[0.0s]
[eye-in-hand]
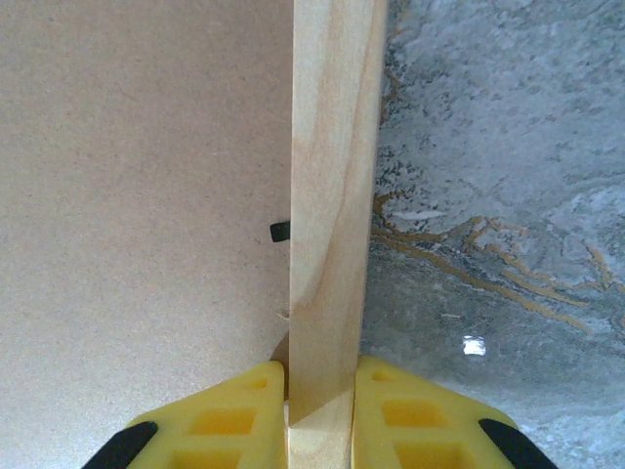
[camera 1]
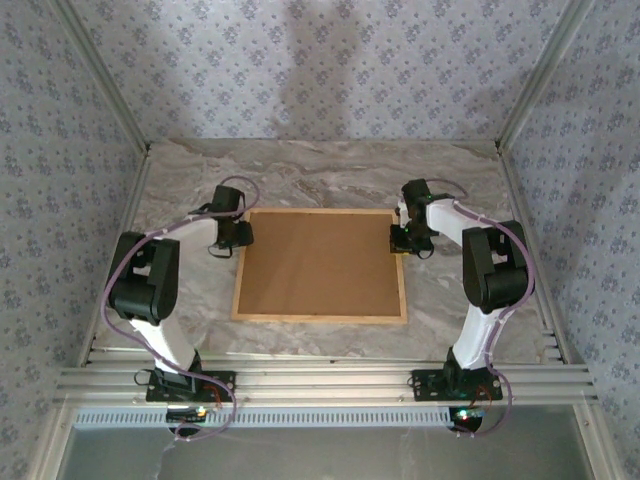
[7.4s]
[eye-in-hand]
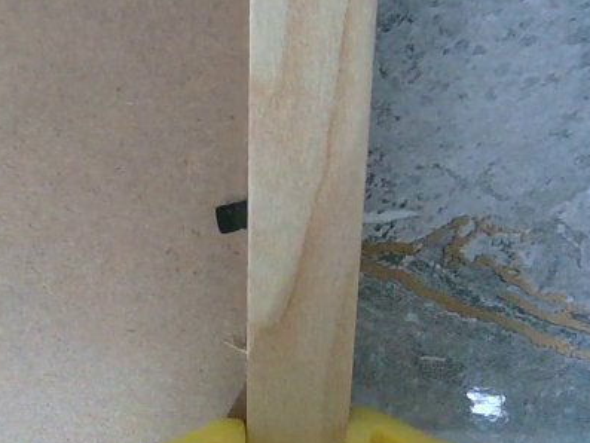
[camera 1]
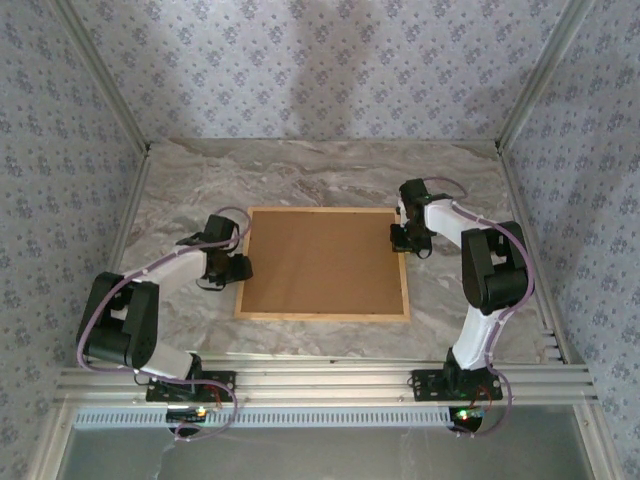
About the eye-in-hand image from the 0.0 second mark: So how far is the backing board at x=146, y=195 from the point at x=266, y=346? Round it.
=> About 2 in.
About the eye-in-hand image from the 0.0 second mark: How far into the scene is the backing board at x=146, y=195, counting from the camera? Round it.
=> About 4 in.
